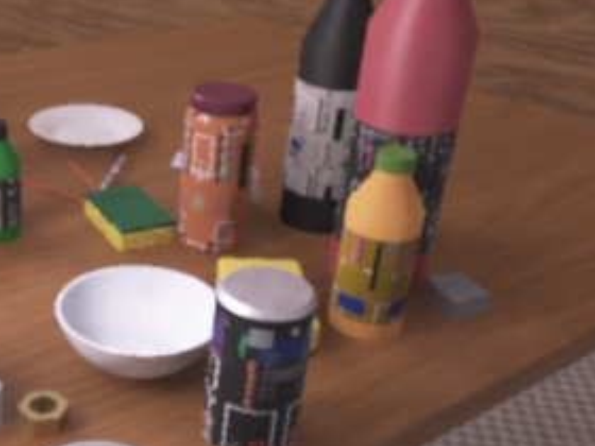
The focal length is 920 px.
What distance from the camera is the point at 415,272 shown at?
2.809 ft

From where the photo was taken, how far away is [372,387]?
725 millimetres

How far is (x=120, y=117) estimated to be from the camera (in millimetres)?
1161

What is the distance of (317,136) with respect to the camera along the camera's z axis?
913 millimetres

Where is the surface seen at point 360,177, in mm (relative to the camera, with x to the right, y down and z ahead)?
(50, -39, 819)

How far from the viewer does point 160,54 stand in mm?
1483

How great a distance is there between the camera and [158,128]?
1181 millimetres

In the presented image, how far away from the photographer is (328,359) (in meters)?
0.751

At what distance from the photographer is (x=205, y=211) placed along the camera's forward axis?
864 mm

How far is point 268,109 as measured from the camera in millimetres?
1291
